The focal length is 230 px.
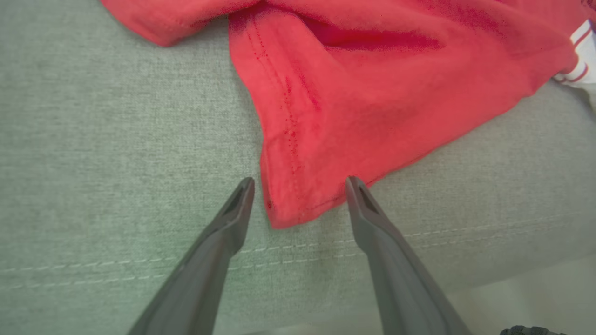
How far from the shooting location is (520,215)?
0.15m

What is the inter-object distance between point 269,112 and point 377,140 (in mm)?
64

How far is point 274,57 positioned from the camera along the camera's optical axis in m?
0.12

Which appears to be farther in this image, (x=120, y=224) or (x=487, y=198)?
(x=487, y=198)

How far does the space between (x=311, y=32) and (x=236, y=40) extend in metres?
0.04

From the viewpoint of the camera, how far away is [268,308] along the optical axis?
11.8cm

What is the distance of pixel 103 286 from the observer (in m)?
0.10

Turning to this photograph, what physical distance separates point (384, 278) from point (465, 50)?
0.570 ft

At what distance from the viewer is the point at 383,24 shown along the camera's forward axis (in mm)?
128

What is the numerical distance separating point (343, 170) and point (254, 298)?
0.08m

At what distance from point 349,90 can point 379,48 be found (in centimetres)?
4.7

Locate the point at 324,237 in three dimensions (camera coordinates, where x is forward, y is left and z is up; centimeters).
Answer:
(11.7, -1.4, -3.1)

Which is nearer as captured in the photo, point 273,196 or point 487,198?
point 273,196

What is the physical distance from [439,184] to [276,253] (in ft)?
0.38

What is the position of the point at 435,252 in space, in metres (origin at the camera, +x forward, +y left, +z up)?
(0.141, -0.088, -0.048)

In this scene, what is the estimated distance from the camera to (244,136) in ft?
0.41

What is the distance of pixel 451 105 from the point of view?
5.78 inches

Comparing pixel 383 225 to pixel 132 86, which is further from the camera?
pixel 132 86

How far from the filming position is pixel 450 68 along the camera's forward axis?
0.14 m

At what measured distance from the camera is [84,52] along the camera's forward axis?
0.11 metres

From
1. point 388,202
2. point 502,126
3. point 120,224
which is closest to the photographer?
point 120,224

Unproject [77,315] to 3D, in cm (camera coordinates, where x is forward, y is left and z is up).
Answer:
(9.9, 10.6, -6.6)

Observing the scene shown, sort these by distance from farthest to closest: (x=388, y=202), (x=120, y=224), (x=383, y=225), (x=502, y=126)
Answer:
(x=502, y=126)
(x=388, y=202)
(x=120, y=224)
(x=383, y=225)
